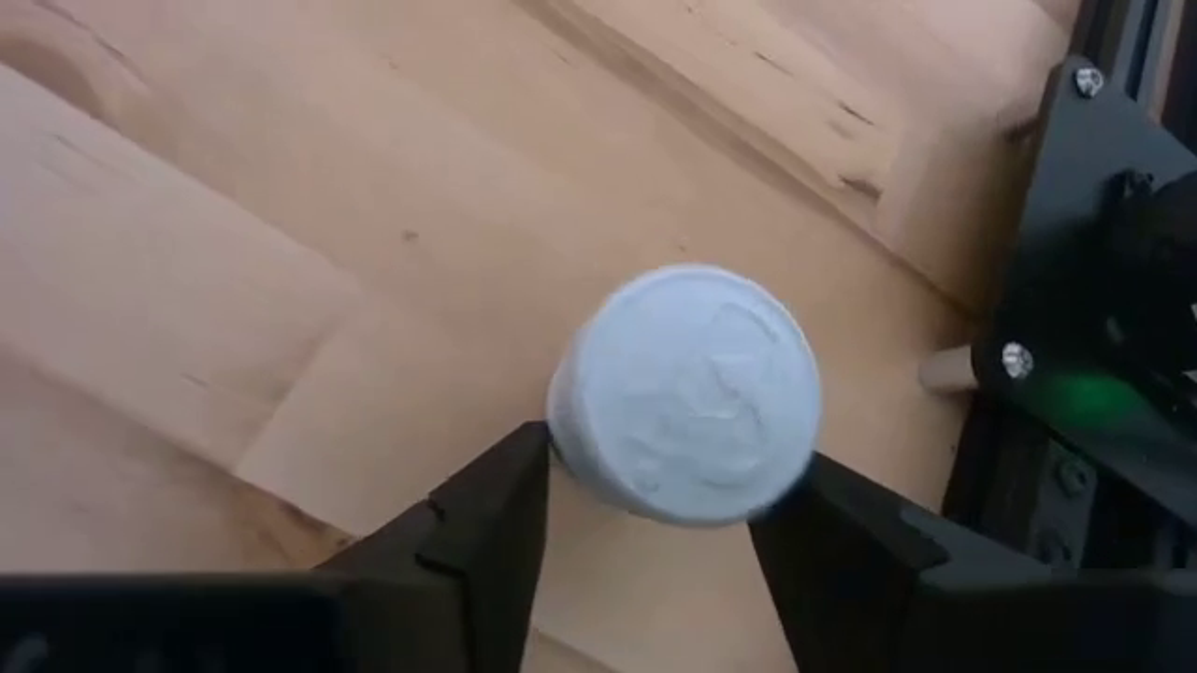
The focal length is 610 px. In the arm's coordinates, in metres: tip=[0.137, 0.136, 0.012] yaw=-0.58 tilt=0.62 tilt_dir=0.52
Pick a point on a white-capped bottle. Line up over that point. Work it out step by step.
White-capped bottle: pixel (687, 395)
Spot straight below the gripper: (657, 442)
Error right in the image ~ -0.010 m (measured in the arm's xy plane; from this camera angle, the point appears right of the landing spot)
Error up in the image ~ 0.005 m
Image right, in the arm's axes = (cos(yaw), sin(yaw)) = (cos(-0.58), sin(-0.58)) = (0.836, -0.548)
Image up, in the arm's axes = (-sin(yaw), cos(yaw)) = (0.548, 0.836)
Move = error right * image right + error up * image up = -0.010 * (0.836, -0.548) + 0.005 * (0.548, 0.836) = (-0.006, 0.010) m
New position = tip + move = (0.137, 0.136) + (-0.006, 0.010) = (0.131, 0.146) m
Length of the move = sqrt((-0.006)**2 + 0.010**2) = 0.012 m
Lined up before moving (within 0.02 m)? 0.012 < 0.02, so yes
